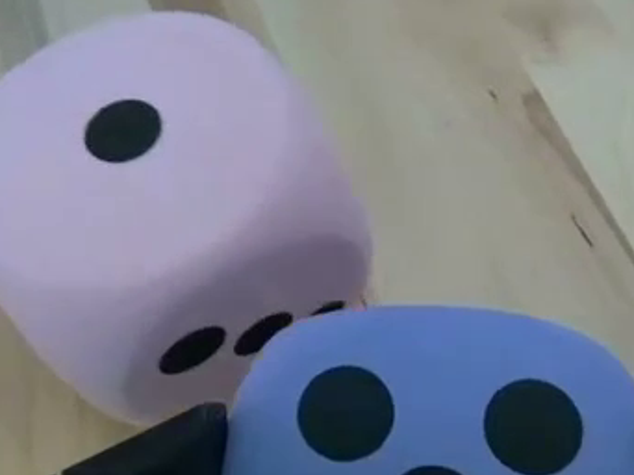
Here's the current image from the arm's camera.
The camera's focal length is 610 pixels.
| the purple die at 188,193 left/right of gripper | Left |
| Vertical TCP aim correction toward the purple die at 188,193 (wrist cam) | Up |
